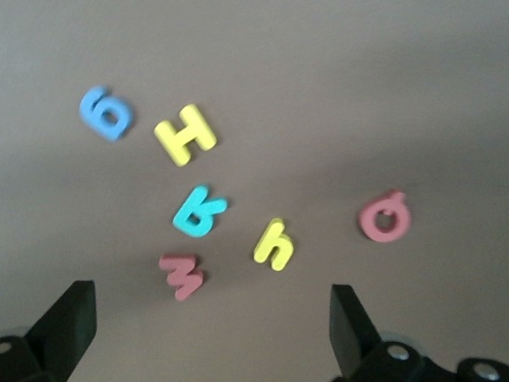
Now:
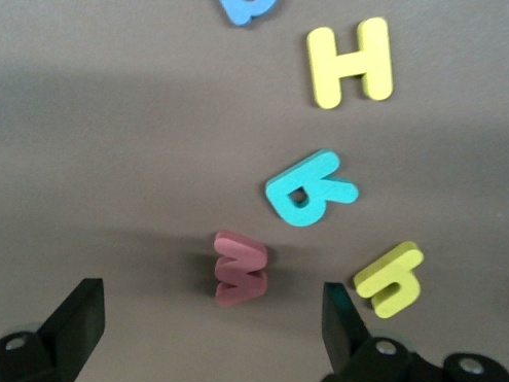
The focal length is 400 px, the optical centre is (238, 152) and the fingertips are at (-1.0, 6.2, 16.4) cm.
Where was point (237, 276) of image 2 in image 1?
[181, 279]
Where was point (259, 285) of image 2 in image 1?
[198, 279]
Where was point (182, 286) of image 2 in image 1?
[150, 298]
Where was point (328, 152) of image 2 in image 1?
[198, 187]
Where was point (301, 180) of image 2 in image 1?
[190, 209]
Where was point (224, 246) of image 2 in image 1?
[165, 263]
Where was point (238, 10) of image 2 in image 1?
[110, 133]
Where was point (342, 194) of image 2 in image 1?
[218, 207]
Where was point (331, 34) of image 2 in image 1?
[166, 124]
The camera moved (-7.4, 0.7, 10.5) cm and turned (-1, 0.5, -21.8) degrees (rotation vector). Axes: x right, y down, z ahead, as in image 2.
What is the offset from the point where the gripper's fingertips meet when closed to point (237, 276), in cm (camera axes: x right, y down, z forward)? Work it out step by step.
Match in image 1: (181, 279)
Lens distortion: small
With the camera's turn undone = (181, 279) rotated by (1, -0.5, 21.8) degrees = (136, 241)
Parallax in x = 136 - 237 = -101 px
Pixels from centre = 136 - 238 = -102 px
Depth = (focal length × move right - pixels from centre × move ahead) / parallax = (400 × (-7.4) - (-102) × 10.5) / (-101) = (-2960 - (-1071)) / (-101) = -1889 / (-101) = 18.7 cm
Right of the camera = (x - centre x) × depth / focal length = (237 - 238) × 18.7 / 400 = 0.0 cm
Down from the camera = (y - centre y) × depth / focal length = (276 - 152) × 18.7 / 400 = 5.8 cm
From the fingertips = (right, down, depth) - fingertips = (0.0, 5.8, 18.7) - (-1.0, 6.2, 16.4) = (1.0, -0.4, 2.3) cm
Between the fingers? no
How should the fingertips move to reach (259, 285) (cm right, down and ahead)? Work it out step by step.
Match in image 1: (198, 279)
Lens distortion: small
With the camera's turn undone = (198, 279) rotated by (1, -0.5, 21.8) degrees = (152, 247)
Parallax in x = 152 - 259 = -107 px
Pixels from centre = 152 - 238 = -86 px
Depth = (focal length × move right - pixels from centre × move ahead) / parallax = (400 × (-7.4) - (-86) × 10.5) / (-107) = (-2960 - (-903)) / (-107) = -2057 / (-107) = 19.2 cm
Right of the camera = (x - centre x) × depth / focal length = (259 - 238) × 19.2 / 400 = 1.0 cm
Down from the camera = (y - centre y) × depth / focal length = (285 - 152) × 19.2 / 400 = 6.4 cm
From the fingertips = (right, down, depth) - fingertips = (1.0, 6.4, 19.2) - (-1.0, 6.2, 16.4) = (2.0, 0.2, 2.8) cm
Between the fingers? no
